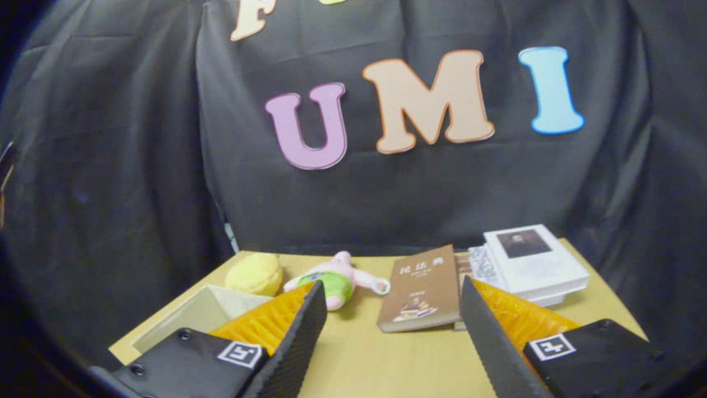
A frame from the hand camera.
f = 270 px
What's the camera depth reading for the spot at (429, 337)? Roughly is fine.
461 millimeters
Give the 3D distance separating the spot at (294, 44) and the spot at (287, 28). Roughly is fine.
101 millimeters
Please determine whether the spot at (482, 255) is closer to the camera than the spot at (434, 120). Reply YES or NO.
YES
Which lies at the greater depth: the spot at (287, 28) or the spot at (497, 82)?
the spot at (287, 28)
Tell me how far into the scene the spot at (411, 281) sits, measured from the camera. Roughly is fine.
595 millimeters
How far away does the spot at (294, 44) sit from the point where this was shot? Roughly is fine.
854 millimeters
